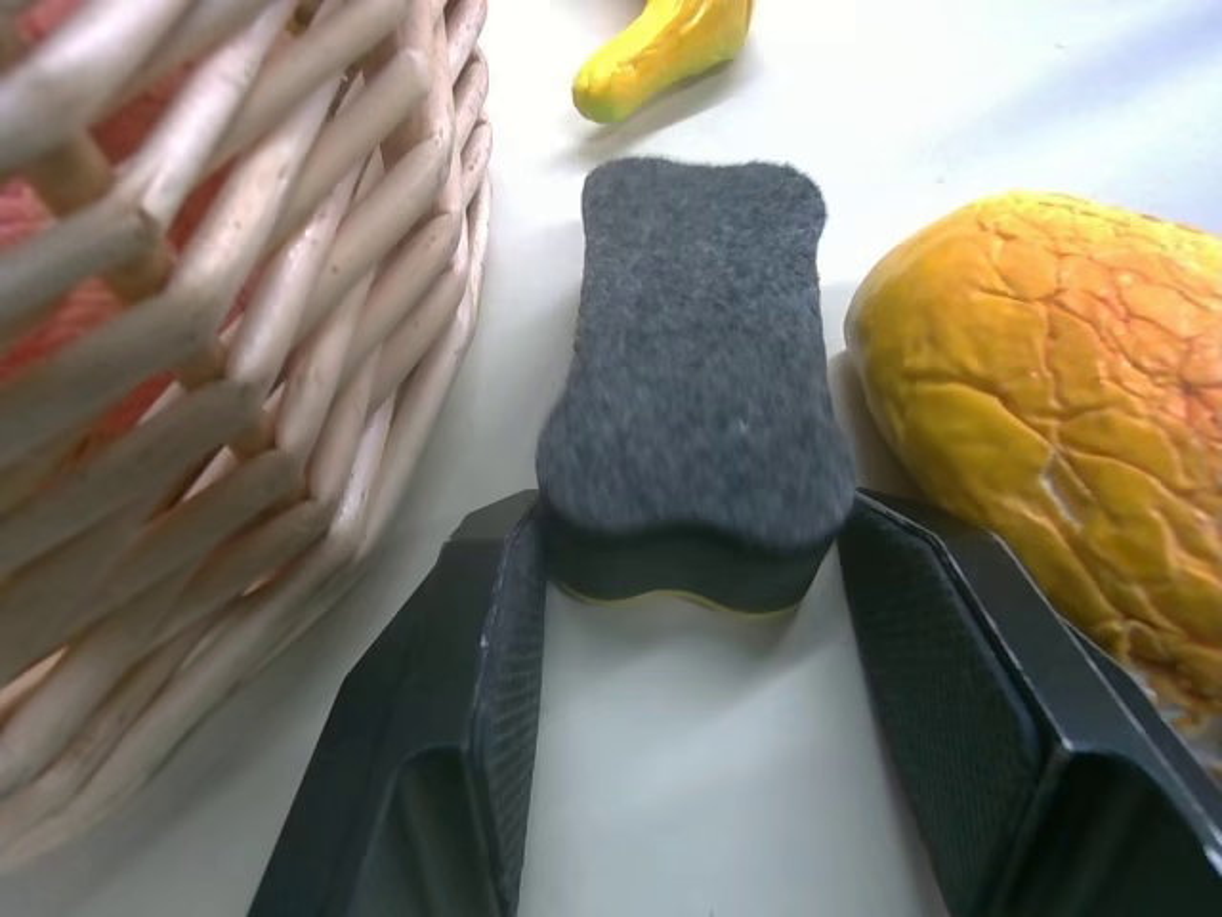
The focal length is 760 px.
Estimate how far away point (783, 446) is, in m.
0.086
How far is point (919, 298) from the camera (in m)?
0.090
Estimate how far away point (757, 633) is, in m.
0.096
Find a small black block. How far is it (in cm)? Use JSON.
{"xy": [697, 384], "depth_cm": 9.2}
